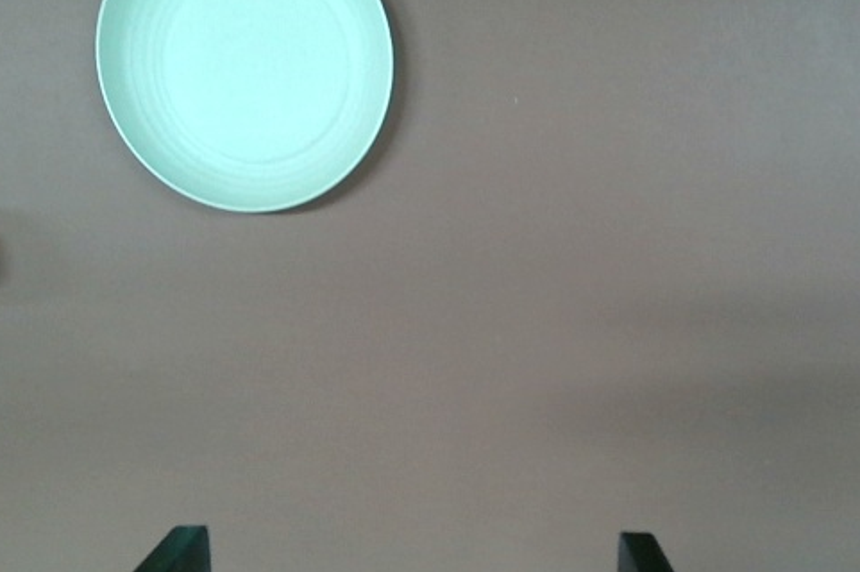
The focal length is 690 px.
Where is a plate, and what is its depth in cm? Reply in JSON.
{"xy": [244, 47], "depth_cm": 54.1}
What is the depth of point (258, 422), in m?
0.604
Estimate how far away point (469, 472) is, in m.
0.609
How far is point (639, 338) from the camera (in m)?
0.585
